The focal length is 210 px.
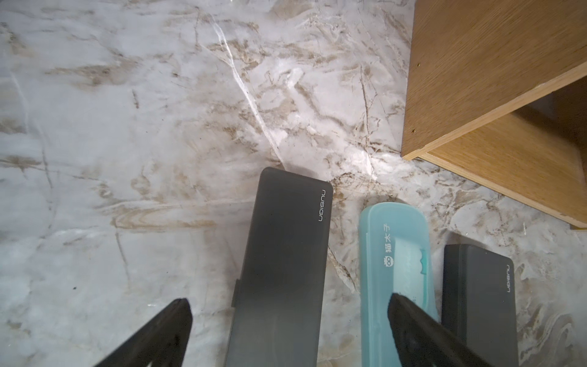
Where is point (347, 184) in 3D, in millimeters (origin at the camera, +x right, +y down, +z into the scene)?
(62, -6, 224)

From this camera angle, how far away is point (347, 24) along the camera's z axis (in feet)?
0.902

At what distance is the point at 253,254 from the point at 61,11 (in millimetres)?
264

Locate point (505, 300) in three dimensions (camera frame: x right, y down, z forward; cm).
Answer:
(22.5, 10.6, 21.4)

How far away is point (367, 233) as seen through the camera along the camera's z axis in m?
0.196

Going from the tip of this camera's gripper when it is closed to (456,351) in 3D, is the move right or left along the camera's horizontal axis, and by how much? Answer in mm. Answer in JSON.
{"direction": "right", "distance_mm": 49}

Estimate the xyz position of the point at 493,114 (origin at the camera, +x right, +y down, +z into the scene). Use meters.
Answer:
(0.156, -0.055, 0.157)

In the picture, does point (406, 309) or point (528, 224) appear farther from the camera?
point (528, 224)

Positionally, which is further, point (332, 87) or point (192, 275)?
point (332, 87)

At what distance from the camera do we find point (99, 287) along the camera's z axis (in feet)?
0.493

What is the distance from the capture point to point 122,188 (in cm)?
16.7

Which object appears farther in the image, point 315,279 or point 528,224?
point 528,224

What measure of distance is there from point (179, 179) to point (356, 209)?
0.175 metres

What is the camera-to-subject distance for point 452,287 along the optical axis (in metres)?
0.218

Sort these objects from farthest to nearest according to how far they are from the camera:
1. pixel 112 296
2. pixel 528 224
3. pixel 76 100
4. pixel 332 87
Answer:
1. pixel 528 224
2. pixel 332 87
3. pixel 76 100
4. pixel 112 296

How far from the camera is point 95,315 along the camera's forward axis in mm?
146

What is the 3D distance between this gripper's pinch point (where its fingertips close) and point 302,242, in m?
0.077

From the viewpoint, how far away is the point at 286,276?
0.161 metres

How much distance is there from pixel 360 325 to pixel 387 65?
29.7 cm

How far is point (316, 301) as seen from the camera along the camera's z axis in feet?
0.539

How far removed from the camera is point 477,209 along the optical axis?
26.6 centimetres

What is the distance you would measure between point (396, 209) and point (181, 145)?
219 millimetres

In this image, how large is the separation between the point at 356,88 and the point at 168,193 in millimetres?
237

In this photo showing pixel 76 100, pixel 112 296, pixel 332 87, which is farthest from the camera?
pixel 332 87

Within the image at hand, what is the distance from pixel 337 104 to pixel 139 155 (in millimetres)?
208

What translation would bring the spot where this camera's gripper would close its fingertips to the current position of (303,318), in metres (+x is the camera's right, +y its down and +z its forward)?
(0.011, 0.042, 0.063)

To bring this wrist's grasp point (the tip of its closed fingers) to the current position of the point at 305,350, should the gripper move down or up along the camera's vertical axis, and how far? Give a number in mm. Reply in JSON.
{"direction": "down", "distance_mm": 62}
